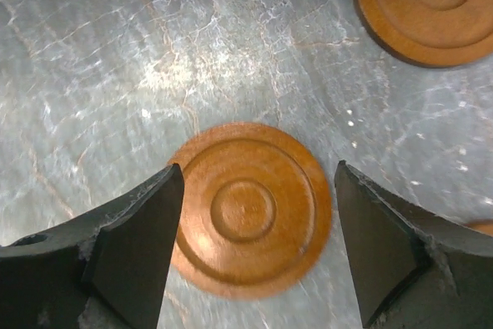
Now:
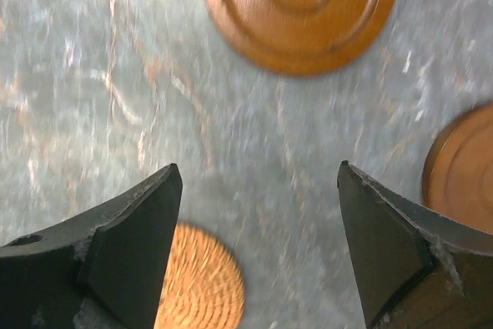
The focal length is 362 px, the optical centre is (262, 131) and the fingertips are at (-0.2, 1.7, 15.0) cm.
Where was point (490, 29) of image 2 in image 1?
[427, 164]
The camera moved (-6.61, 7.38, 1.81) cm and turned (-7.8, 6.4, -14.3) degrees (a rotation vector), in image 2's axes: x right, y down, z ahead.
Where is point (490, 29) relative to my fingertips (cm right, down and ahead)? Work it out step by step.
Same point in image 1: (427, 164)
Lens distortion: small
Corrected for the turn = (427, 164) rotated by (7.8, -6.4, 14.3) degrees = (373, 148)
Parallax in y = 148 - 29 = 119 px
Pixels from centre = 148 - 131 = 17 px
Depth = (focal length × move down - pixels from centre × move ahead) / parallax = (362 × 7.38 - 17 × 1.81) / 119 = (2671.56 - 30.77) / 119 = 2640.79 / 119 = 22.2 cm
Right of the camera = (x - centre x) × depth / focal length = (490 - 262) × 22.2 / 362 = 14.0 cm
Down from the camera = (y - centre y) × depth / focal length = (29 - 131) × 22.2 / 362 = -6.3 cm
From the fingertips = (right, down, depth) - fingertips = (14.0, -6.3, 22.2) - (-0.2, 1.7, 15.0) = (14.2, -8.0, 7.2) cm
Between the fingers? no
